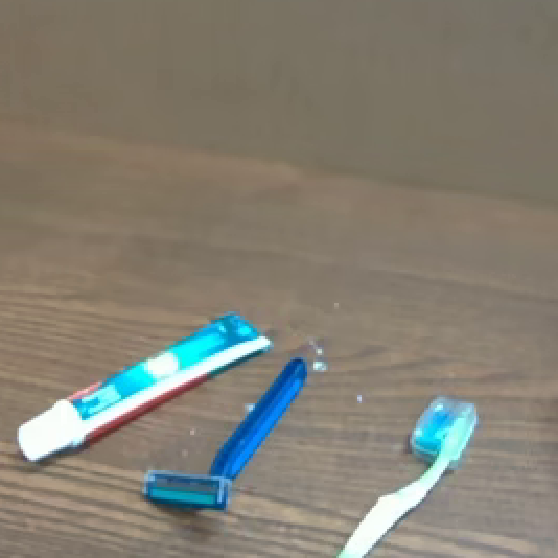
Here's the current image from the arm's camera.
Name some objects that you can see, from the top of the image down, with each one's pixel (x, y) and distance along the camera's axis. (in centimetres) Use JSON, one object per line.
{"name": "toothpaste tube", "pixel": [93, 412], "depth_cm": 30.4}
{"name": "blue razor", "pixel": [174, 490], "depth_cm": 28.4}

